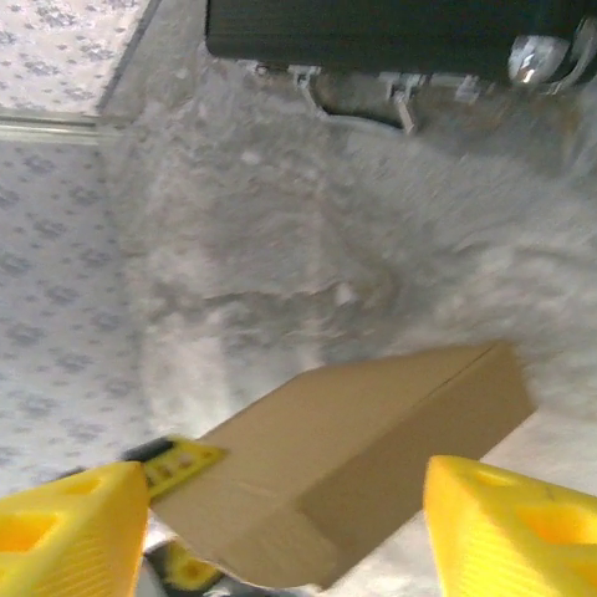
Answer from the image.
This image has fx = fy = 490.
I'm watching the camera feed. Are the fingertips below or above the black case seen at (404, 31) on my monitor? Below.
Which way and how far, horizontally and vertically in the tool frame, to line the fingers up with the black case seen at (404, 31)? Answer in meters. 0.062 m to the right, then 0.090 m up.
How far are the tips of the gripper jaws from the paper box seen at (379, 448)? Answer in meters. About 0.129 m.
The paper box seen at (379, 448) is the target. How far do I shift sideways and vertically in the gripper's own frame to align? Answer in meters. 0.042 m to the right, then 0.077 m down.
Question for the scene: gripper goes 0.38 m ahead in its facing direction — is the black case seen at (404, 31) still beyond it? No.
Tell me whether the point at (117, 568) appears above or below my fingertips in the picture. Below.
